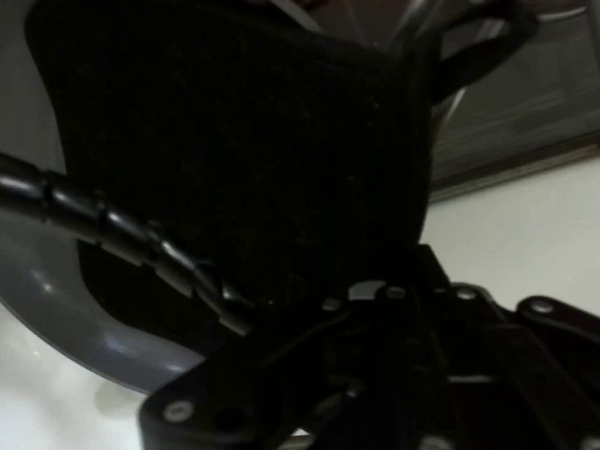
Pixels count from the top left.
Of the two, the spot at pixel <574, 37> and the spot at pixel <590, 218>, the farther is the spot at pixel <590, 218>.
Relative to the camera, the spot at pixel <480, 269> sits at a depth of 0.258 m.
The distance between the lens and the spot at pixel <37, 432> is 0.378 m.
